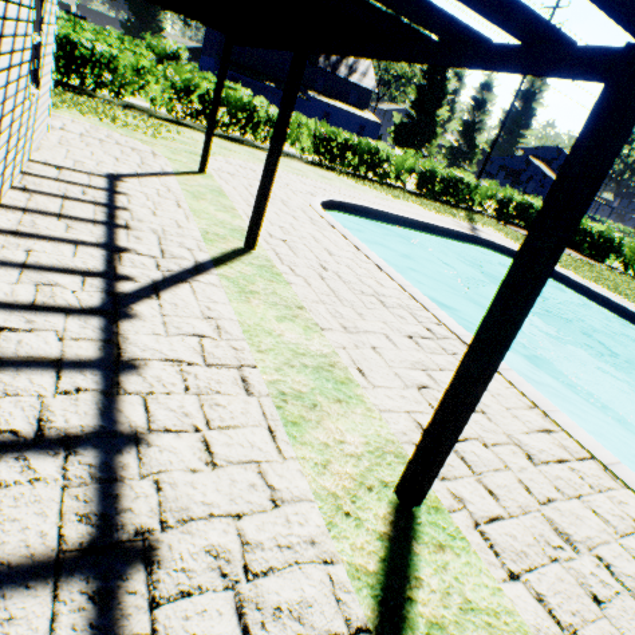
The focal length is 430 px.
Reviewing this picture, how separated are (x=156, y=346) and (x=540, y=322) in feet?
50.9

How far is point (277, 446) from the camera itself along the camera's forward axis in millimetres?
3240

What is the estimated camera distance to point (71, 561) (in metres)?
2.18

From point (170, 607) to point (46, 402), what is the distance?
5.28 feet

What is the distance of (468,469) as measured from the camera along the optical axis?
3.65m

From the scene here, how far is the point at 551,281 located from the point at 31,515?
664 inches

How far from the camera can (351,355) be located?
480cm

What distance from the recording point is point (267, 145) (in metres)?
19.9

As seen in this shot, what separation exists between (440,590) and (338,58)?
2464 inches

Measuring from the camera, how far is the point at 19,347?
133 inches

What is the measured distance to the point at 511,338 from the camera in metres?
2.51

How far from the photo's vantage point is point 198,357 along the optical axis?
393 centimetres

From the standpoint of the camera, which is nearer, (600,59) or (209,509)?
(600,59)

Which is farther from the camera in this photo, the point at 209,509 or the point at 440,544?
the point at 440,544

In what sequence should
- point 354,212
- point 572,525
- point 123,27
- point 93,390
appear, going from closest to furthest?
point 93,390, point 572,525, point 354,212, point 123,27

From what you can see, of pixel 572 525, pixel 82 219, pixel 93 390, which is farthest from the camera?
pixel 82 219

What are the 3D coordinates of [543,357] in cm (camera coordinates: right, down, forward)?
(821, 140, 1501)

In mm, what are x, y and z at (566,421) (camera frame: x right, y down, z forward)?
(2941, 1214, 4892)

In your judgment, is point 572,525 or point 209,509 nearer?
point 209,509

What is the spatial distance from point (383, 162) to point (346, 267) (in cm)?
1633

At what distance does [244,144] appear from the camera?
18.3 meters

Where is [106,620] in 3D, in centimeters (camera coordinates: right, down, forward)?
(-92, 133, 201)

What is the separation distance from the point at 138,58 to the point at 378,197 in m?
10.3
